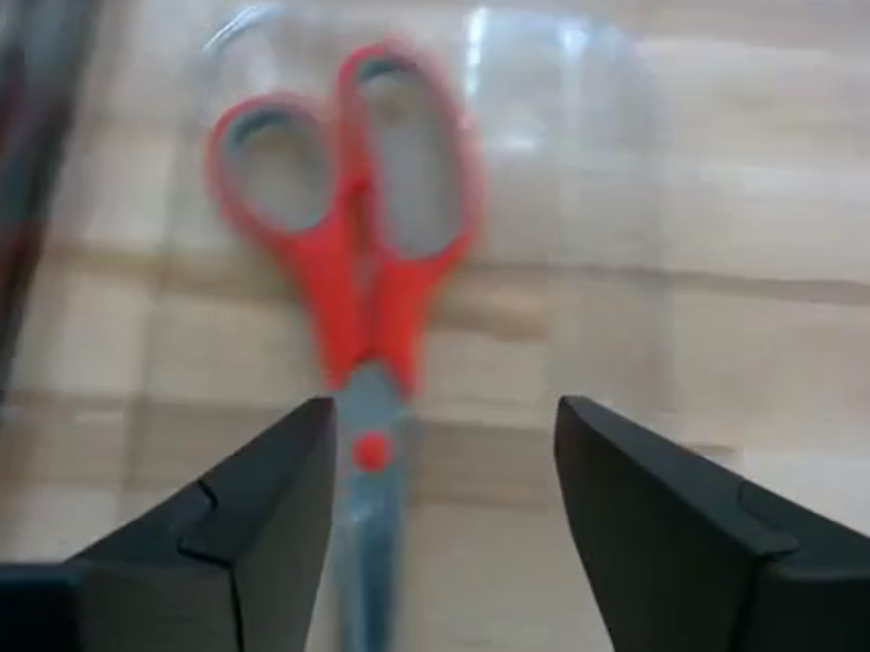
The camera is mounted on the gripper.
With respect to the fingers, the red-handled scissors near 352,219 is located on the left.
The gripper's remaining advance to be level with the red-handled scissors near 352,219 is 8.6 centimeters.
